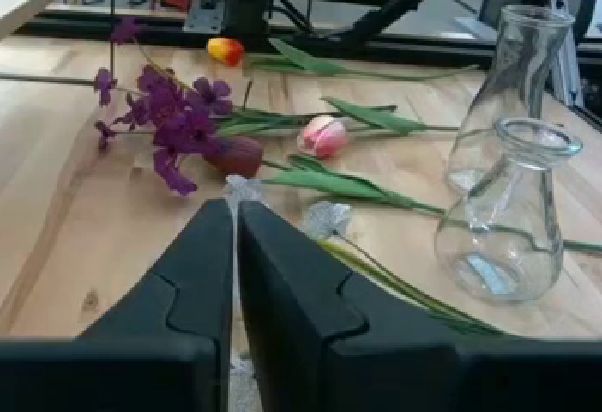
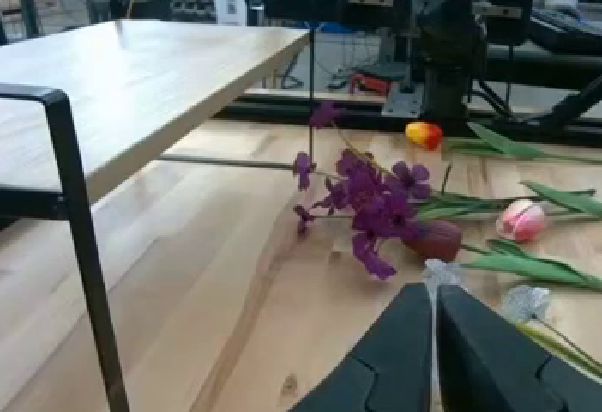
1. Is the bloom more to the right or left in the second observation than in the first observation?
right
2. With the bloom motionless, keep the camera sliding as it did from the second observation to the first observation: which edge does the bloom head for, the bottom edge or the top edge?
the top edge
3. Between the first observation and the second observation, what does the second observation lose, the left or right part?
right
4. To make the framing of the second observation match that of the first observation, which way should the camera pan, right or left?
right
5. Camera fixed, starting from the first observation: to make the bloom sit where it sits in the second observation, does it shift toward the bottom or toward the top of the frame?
toward the bottom
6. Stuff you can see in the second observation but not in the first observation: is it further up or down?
up
